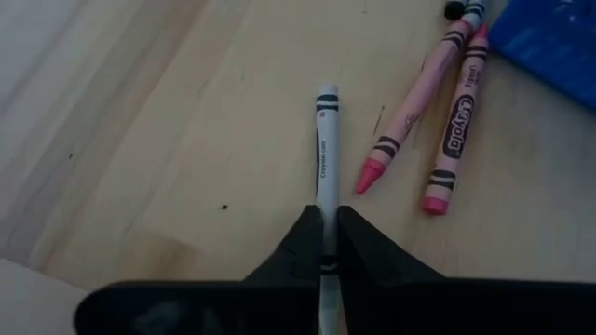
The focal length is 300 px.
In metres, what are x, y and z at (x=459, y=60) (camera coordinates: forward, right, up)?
(0.127, 0.068, 0.047)

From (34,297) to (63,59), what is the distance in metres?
0.089

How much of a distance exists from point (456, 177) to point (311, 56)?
0.247 ft

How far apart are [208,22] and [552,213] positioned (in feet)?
0.515

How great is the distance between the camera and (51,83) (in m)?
0.116

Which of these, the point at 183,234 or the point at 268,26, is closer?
the point at 183,234

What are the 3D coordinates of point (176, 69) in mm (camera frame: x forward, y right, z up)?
(120, -49, 40)

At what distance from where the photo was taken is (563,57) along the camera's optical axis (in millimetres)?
114

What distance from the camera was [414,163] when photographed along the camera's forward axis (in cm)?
11.6

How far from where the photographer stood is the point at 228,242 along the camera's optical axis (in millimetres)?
105

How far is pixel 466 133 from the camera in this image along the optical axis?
0.113 m

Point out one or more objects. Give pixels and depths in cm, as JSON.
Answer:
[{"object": "pale grey crayon", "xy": [325, 158], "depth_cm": 11.1}]

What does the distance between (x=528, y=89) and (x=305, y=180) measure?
0.103m

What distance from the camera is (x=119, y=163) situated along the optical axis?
110 mm

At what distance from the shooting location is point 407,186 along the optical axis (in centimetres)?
11.3

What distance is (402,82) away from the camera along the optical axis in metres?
0.124
